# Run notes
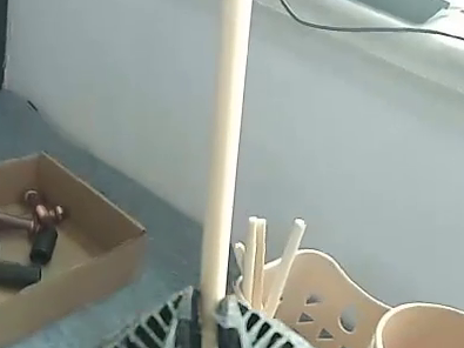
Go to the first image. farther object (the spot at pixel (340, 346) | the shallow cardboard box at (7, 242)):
The shallow cardboard box at (7, 242).
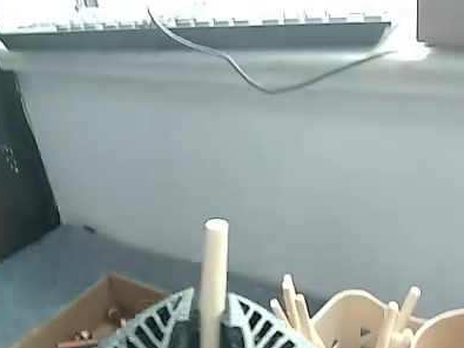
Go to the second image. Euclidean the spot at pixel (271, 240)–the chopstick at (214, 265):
48.1 cm.
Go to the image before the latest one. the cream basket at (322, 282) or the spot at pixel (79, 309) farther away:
The spot at pixel (79, 309).
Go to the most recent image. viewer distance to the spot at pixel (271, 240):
59.8 cm.
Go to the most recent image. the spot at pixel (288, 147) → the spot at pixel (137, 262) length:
28.9 cm.
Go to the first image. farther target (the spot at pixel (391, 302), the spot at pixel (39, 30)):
The spot at pixel (39, 30).
